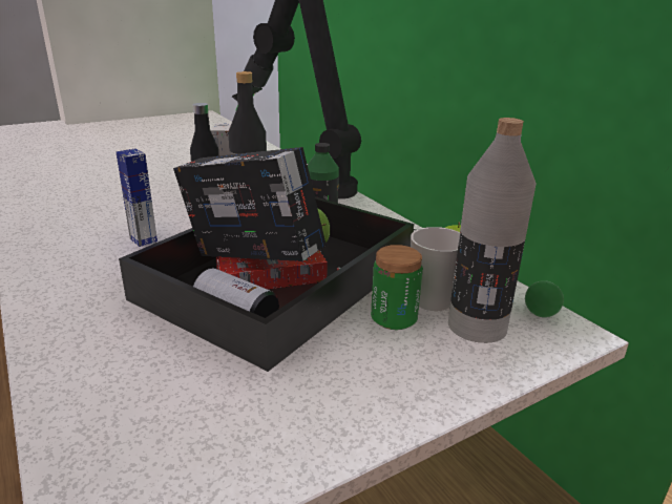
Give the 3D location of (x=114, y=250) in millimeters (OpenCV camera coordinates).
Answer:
(-417, -3, 1029)

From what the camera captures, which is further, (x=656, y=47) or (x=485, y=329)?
(x=656, y=47)

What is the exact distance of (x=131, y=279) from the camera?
0.839 meters

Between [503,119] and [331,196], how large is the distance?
1.642 ft

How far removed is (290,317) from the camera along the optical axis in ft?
2.394

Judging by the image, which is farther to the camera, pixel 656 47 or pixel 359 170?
pixel 359 170

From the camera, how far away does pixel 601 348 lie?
0.784 m

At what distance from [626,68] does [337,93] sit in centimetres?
58.1

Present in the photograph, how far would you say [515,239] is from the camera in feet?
2.360

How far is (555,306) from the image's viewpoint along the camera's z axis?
2.696 ft

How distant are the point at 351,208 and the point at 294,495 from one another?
59.6 cm

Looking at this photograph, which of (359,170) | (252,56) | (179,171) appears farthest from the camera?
(359,170)

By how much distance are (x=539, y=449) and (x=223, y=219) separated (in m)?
1.107

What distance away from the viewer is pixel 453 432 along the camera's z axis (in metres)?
0.639

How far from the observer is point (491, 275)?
739 mm

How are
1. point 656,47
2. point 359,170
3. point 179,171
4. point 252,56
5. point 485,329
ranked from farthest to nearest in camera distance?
1. point 359,170
2. point 252,56
3. point 656,47
4. point 179,171
5. point 485,329

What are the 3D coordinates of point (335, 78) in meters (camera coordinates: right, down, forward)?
(-0.001, -0.388, 1.219)

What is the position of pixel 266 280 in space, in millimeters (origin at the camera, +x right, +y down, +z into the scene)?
(-115, 47, 897)

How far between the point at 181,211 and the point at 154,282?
1.412ft

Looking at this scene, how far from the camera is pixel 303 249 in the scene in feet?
2.626

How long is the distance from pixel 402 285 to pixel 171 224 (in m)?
0.584

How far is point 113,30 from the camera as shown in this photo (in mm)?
1837

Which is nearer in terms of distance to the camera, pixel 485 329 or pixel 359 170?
pixel 485 329
